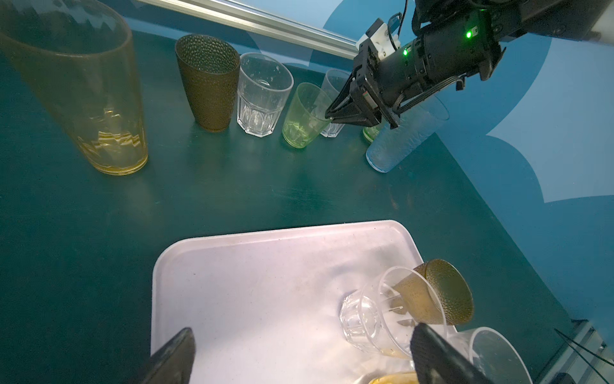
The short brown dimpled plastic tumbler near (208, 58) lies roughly 0.350 m from the fingertips.
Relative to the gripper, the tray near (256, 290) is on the left.
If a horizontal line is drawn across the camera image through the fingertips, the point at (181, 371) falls below it.
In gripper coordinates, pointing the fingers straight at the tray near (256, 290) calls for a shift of 0.051 m to the left and 0.101 m down.
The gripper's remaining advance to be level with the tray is 0.126 m.
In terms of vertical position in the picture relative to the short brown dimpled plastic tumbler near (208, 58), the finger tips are further down.
